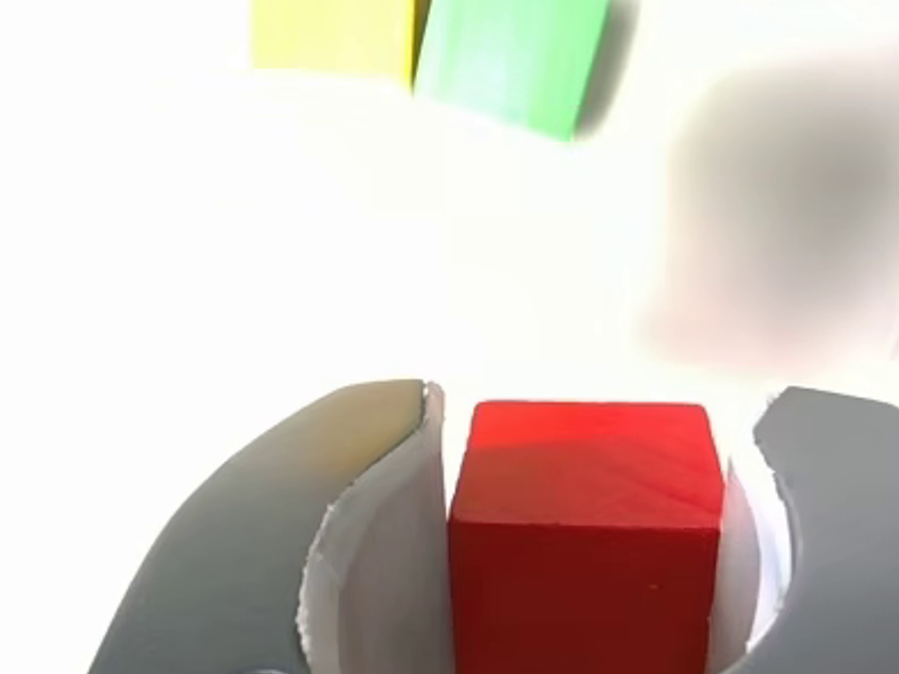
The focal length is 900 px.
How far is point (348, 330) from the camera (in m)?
0.284
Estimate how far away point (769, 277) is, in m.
0.258
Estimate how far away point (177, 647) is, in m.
0.077
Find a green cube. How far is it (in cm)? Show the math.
Pixel: (508, 46)
Edge pixels: (428, 21), (592, 62)
Size in pixels = √((592 - 428)² + (62 - 21)²) = 169 px
Real size ≈ 4.2 cm
Distance = focal length × real size / size in pixels = 900 × 4.2 / 169 = 22.4 cm
